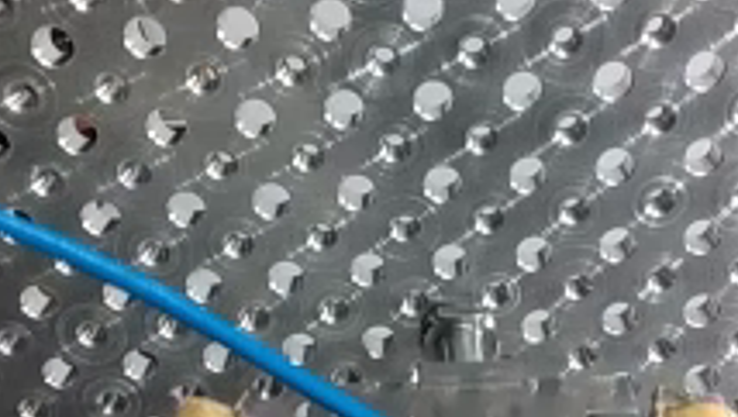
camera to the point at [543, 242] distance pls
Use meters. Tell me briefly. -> The z-distance from the camera to the point at [543, 242] is 0.24 m.
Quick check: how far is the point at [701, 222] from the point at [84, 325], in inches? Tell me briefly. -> Taking depth into account, the point at [701, 222] and the point at [84, 325] are 6 in apart.
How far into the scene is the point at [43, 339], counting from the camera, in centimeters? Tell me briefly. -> Measured from the camera, the point at [43, 339] is 26 cm away.
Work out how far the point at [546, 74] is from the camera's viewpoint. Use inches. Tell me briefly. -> The range from the camera to the point at [546, 74] is 9 in.
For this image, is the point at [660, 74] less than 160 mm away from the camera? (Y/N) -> N.
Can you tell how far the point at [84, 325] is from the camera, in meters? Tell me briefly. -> The camera is separated from the point at [84, 325] by 0.26 m.
